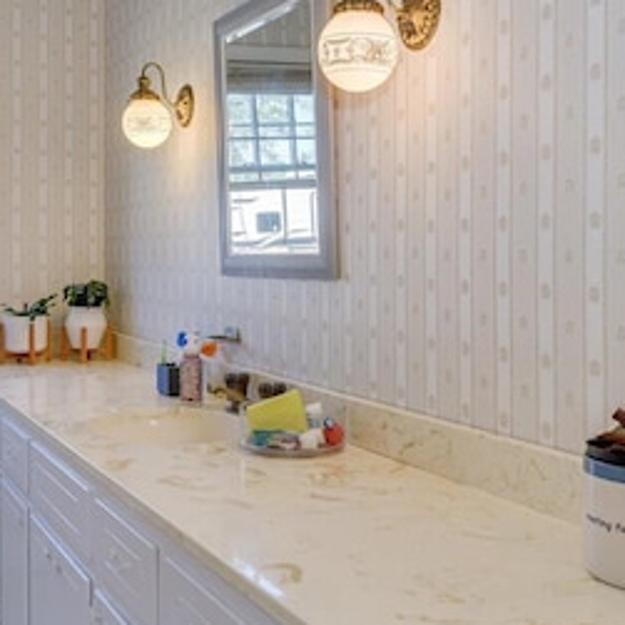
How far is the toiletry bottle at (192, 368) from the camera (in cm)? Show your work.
Endpoints: (192, 333), (192, 403)
True span ≈ 20.4 cm
Apparent span = 403 - 333 = 70 px
Focal length ≈ 860 px
Depth = focal length × true span / apparent span = 860 × 20.4 / 70 = 250.6 cm
